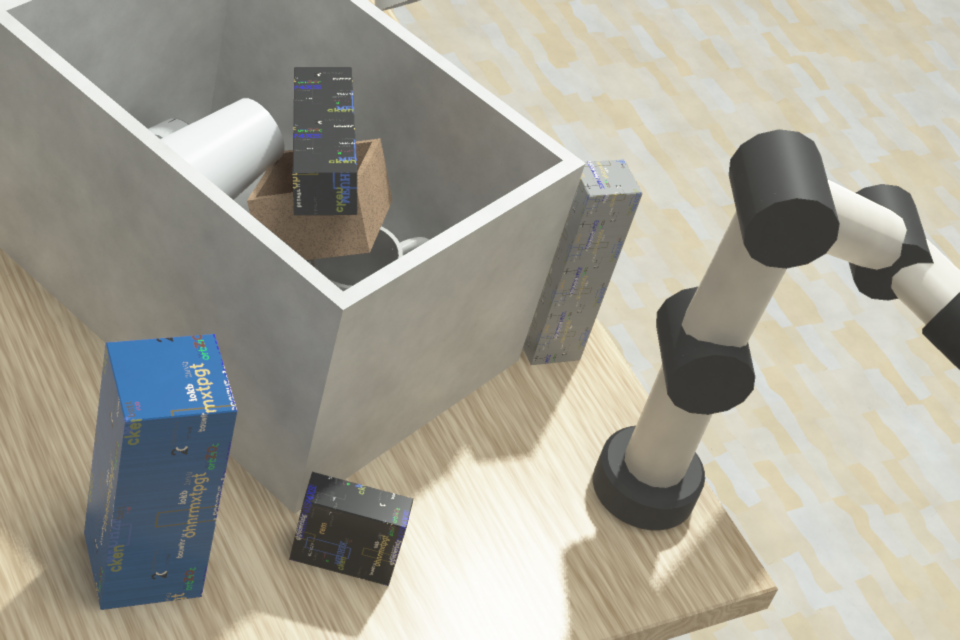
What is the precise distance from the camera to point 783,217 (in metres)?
1.238

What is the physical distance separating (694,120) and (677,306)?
1.888 metres

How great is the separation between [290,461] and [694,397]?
29.8 cm

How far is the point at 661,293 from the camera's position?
2894mm

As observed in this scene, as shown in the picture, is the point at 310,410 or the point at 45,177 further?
the point at 45,177

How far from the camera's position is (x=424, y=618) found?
4.463 ft

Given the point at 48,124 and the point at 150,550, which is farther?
the point at 48,124

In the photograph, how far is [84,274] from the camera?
1.453 metres

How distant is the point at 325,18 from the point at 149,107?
189mm

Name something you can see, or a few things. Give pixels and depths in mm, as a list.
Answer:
- box [583, 262]: 1485 mm

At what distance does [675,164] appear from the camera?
3.123m

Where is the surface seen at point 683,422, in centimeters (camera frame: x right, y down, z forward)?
(15.1, 7.6, 139.8)

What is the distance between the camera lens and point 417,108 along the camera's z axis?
1492mm

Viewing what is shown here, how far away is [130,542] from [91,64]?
1.438 ft

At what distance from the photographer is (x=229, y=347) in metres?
1.361

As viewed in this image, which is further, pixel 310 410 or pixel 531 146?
pixel 531 146

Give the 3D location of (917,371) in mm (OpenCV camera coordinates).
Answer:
(674, 79, 2897)

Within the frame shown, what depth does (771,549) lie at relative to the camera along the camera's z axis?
2578 millimetres
